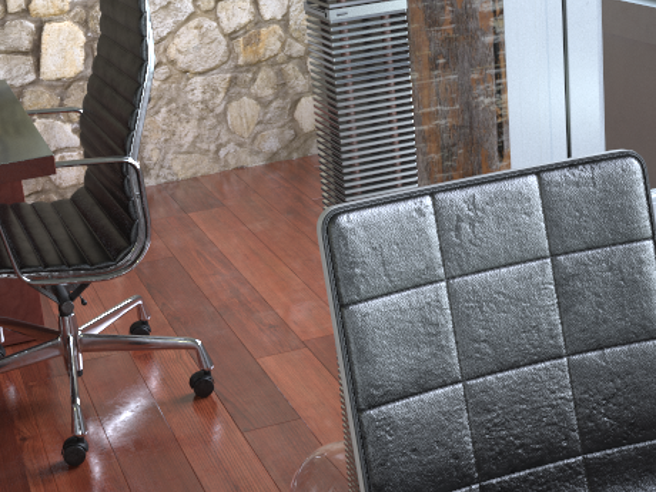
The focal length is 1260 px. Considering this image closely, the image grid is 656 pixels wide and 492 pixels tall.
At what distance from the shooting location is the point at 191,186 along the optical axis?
15.6ft

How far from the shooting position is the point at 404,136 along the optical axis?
1.78 m

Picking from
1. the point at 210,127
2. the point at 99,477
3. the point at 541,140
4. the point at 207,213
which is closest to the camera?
the point at 541,140

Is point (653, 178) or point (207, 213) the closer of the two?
point (653, 178)

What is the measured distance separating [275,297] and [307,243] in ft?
1.45

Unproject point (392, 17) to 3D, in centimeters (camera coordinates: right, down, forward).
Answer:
(9, -31, 173)

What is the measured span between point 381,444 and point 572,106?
66 centimetres

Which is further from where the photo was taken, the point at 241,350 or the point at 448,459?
the point at 241,350

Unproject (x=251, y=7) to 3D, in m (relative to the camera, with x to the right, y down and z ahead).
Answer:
(-0.29, -0.90, 4.73)

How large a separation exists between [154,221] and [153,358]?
1.14 m

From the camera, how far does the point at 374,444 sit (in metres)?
1.48

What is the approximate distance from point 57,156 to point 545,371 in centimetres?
336

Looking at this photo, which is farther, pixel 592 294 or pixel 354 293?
pixel 592 294

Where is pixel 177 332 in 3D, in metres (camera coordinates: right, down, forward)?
(-0.41, 0.24, 3.46)

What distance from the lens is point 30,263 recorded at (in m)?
2.74

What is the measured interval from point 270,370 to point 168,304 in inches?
22.6

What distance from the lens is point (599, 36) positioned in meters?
1.88

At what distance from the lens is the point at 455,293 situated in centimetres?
151

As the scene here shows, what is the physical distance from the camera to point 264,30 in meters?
4.77

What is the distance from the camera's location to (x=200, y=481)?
8.91ft

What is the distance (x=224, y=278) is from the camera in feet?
12.5

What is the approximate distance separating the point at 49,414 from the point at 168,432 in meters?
0.34

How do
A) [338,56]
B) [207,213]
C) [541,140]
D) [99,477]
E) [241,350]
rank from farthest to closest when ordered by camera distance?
[207,213] > [241,350] > [99,477] > [541,140] > [338,56]
